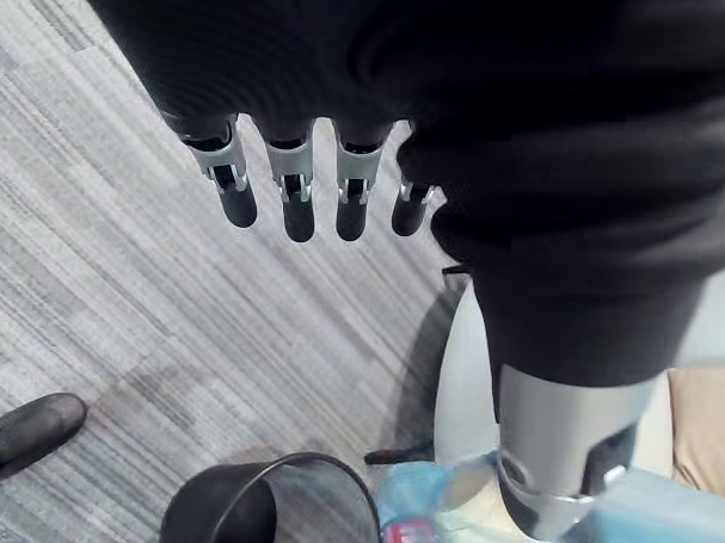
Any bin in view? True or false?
True
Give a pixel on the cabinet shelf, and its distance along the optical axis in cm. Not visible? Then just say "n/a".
n/a
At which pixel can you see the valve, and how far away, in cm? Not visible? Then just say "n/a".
n/a
